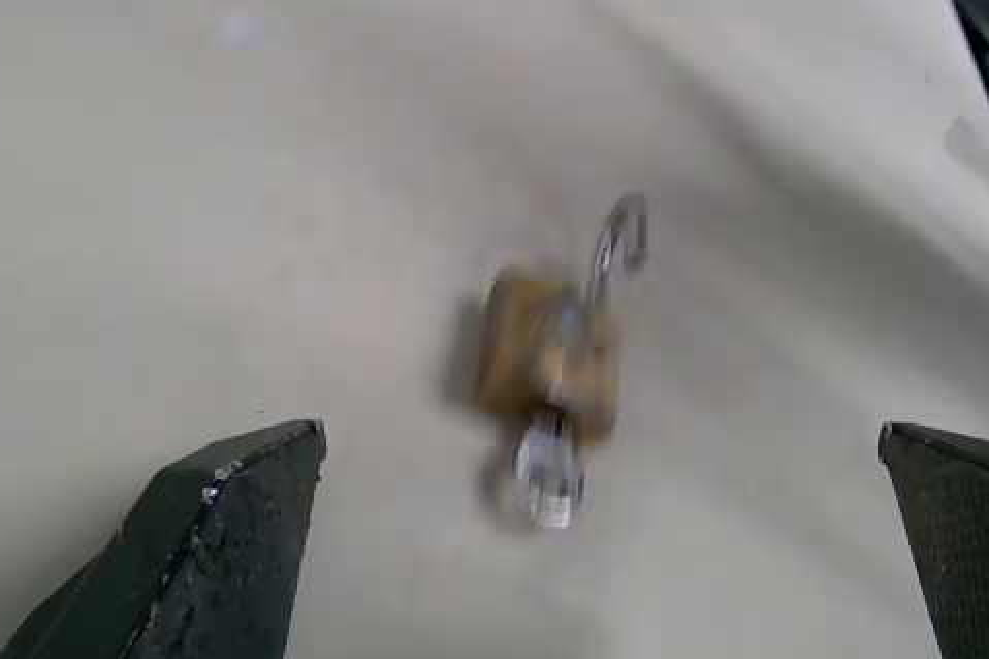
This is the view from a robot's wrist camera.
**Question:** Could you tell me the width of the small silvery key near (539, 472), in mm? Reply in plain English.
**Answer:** The small silvery key near (539, 472) is roughly 10 mm across.

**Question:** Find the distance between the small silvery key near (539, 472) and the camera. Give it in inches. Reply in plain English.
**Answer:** The estimated depth of the small silvery key near (539, 472) from the camera is 4.5 in.

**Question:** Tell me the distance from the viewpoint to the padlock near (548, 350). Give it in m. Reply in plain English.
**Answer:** The depth of the padlock near (548, 350) is 0.120 m.

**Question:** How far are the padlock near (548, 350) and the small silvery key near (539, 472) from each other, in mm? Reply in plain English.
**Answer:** A string stretched from the padlock near (548, 350) to the small silvery key near (539, 472) would measure 18 mm.

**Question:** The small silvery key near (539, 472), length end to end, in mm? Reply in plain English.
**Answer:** The object referred to as the small silvery key near (539, 472) is roughly 17 mm long.

